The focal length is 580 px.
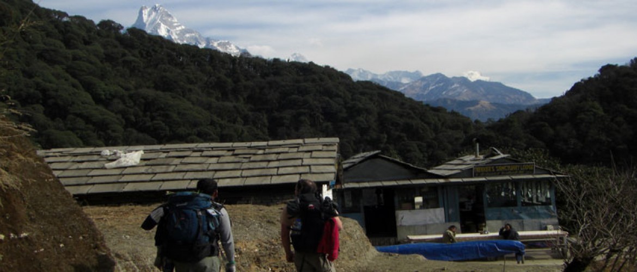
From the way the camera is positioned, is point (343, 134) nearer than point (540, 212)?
No

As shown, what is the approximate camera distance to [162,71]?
2506 inches

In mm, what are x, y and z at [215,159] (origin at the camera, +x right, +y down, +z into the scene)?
(-2179, 491, 12398)

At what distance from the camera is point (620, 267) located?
9633mm

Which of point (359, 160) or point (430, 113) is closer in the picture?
point (359, 160)

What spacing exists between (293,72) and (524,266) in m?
67.0

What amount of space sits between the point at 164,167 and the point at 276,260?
168 inches

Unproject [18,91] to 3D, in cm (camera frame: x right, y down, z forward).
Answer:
(-2153, -318, 4188)

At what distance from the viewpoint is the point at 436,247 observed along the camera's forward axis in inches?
548

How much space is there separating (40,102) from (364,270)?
39.7m

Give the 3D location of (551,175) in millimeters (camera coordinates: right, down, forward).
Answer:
(8376, 1437, 20969)

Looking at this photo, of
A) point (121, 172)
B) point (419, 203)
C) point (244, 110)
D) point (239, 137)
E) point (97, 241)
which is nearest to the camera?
point (97, 241)

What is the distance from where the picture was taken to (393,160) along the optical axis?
71.1 feet

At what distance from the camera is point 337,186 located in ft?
52.6

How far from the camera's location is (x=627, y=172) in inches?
441

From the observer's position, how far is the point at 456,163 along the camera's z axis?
2344 centimetres

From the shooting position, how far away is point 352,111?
63594 mm

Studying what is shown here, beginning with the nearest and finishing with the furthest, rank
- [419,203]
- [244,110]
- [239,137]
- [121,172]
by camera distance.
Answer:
1. [121,172]
2. [419,203]
3. [239,137]
4. [244,110]

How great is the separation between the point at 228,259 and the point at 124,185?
6593 millimetres

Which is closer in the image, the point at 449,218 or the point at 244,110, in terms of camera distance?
the point at 449,218

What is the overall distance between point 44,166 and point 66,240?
1.28 m

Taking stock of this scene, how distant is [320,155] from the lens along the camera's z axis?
12.3 metres

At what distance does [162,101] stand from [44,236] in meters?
47.6
